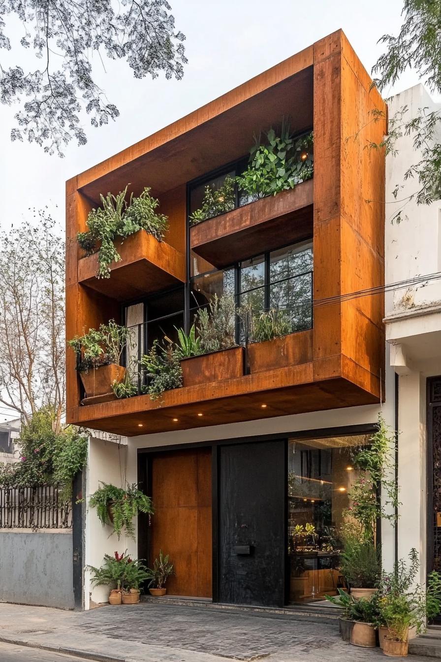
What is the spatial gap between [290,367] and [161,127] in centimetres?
600

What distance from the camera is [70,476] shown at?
51.0ft

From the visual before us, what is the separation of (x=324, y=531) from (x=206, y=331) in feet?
14.0

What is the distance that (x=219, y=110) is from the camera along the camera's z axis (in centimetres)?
1298

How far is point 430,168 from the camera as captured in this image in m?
9.85

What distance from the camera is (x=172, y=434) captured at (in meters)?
15.2

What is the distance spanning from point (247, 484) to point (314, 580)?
2.18 m

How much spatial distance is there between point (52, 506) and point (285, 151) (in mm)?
9492

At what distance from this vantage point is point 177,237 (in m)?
15.3

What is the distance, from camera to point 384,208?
482 inches

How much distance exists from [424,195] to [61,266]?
49.3 feet

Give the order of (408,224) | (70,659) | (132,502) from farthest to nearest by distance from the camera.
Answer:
(132,502), (408,224), (70,659)

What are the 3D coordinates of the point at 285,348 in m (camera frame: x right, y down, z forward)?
(1.08, 0.30, 11.62)

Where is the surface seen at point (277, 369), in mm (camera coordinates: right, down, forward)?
(925, 615, 11320)

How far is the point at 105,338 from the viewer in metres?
14.7

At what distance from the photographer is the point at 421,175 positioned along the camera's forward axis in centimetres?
943

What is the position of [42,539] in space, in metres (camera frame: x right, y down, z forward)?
(-4.09, 4.77, 16.09)

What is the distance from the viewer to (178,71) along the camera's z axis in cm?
729

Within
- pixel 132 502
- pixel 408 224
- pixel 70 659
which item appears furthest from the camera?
pixel 132 502

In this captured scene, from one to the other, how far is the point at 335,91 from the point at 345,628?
830cm

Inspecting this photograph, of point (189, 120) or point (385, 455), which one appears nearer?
point (385, 455)

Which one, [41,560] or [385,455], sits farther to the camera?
[41,560]

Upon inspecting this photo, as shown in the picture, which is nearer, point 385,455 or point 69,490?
point 385,455
